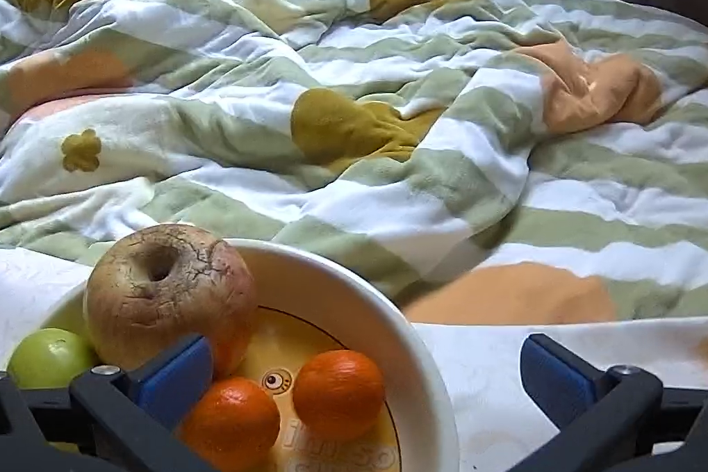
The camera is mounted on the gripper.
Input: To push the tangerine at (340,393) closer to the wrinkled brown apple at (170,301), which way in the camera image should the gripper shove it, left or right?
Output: left
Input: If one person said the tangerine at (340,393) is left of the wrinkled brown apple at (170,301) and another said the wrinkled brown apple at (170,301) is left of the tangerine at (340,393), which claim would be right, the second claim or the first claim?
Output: the second claim
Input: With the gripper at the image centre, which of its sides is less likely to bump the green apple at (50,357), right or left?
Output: right
